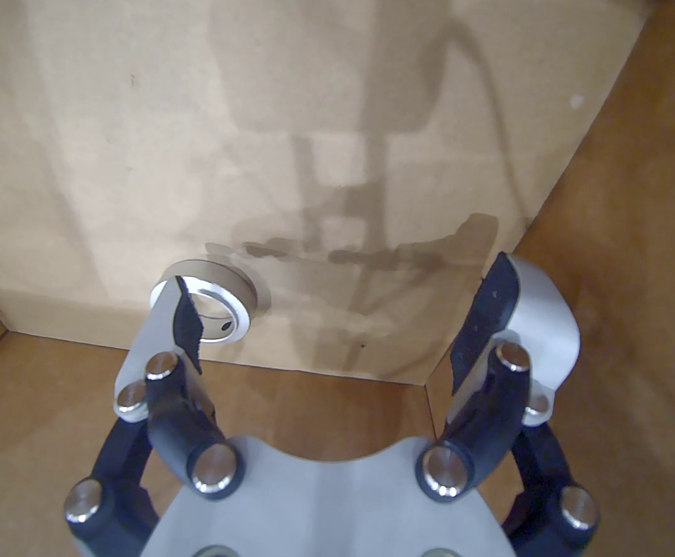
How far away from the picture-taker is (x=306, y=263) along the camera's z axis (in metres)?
0.143

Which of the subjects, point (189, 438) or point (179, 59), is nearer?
point (189, 438)

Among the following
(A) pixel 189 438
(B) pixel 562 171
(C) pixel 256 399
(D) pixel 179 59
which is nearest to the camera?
(A) pixel 189 438

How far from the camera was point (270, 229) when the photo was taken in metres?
0.130

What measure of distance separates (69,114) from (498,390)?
0.535ft

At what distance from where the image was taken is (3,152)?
110 millimetres

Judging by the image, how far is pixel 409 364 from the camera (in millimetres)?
195

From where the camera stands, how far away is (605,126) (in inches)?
3.65

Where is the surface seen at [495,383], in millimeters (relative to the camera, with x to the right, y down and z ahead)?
(38, 25, 73)

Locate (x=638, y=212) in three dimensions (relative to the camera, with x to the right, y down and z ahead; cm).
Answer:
(8.6, -1.9, 8.0)

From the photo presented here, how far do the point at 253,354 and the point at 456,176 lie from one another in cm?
15.5

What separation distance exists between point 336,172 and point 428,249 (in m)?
0.054

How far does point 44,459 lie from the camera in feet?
0.481

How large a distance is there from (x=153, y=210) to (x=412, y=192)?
0.109 meters

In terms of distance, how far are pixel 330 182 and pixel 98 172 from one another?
9.3 cm

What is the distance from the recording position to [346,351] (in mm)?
187

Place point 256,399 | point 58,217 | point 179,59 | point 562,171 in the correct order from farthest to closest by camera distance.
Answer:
1. point 256,399
2. point 58,217
3. point 562,171
4. point 179,59

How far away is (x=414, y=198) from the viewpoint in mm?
119

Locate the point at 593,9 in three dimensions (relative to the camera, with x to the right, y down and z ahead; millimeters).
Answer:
(76, -79, 77)

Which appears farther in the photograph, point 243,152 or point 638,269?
point 243,152

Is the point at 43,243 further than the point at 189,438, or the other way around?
the point at 43,243

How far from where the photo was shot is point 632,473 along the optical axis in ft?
0.238

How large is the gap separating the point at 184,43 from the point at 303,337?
14.5 centimetres
